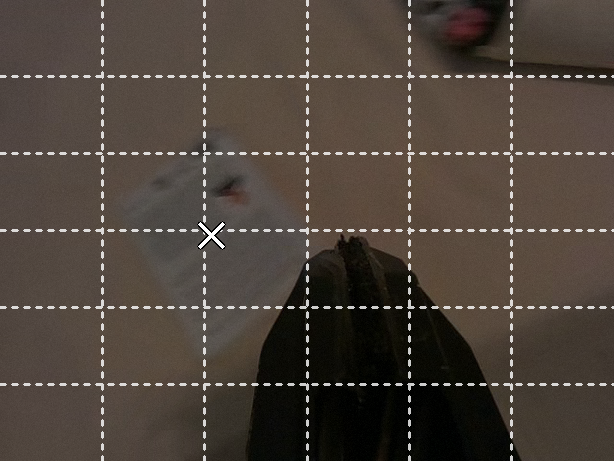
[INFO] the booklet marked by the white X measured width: 12.2 centimetres
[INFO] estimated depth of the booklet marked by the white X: 32.9 centimetres
